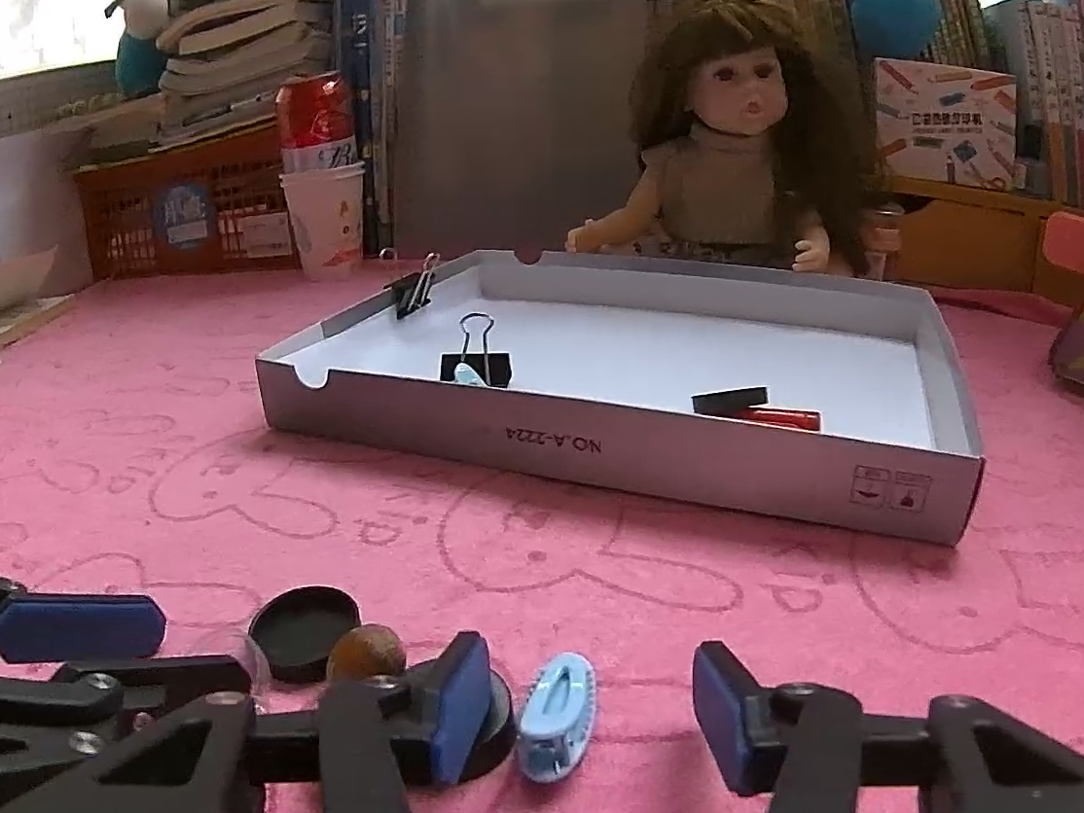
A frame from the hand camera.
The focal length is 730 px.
> Rotate the picture 90 degrees clockwise. Does the binder clip at pixel x=475, y=359 end up below or above the black lid?
below
> After a left-right flip of the picture, where would the light blue hair clip at pixel x=557, y=715 sit relative to the black lid: left or right?
left
> Leaving out the nearer of the binder clip at pixel x=475, y=359 and the light blue hair clip at pixel x=557, y=715 to the camera, is the binder clip at pixel x=475, y=359 the one left?
yes
> Judging sizes from this photo as if everything were the same distance away, would you underestimate or overestimate the size of the black lid relative to the binder clip at pixel x=475, y=359?
overestimate
